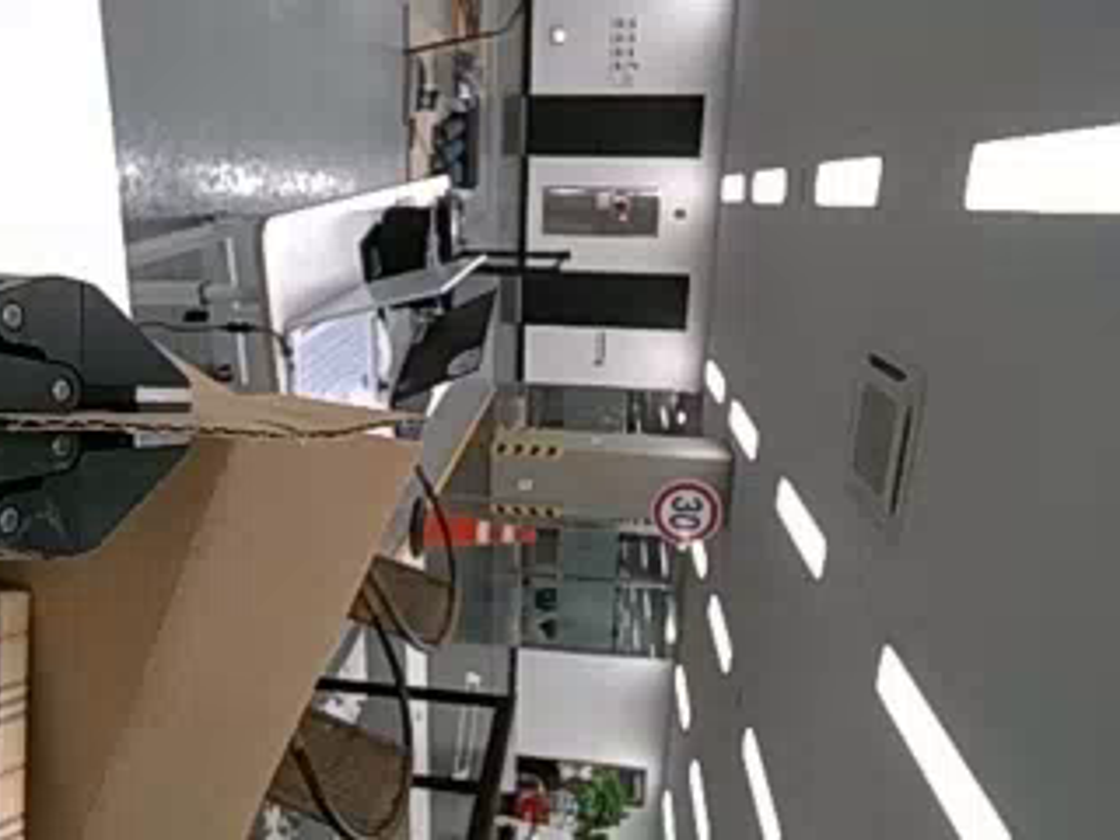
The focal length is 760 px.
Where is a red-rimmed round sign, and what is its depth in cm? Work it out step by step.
Pixel: (687, 502)
Edges: (665, 535), (712, 488)
Size in pixels = √((712 − 665)² + (535 − 488)²) = 66 px
Real size ≈ 48.5 cm
Depth = focal length × real size ÷ size in pixels = 760 × 48.5 ÷ 66 = 558.5 cm
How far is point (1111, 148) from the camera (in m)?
2.356
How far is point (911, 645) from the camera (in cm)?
358.3
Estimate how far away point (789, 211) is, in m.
6.154
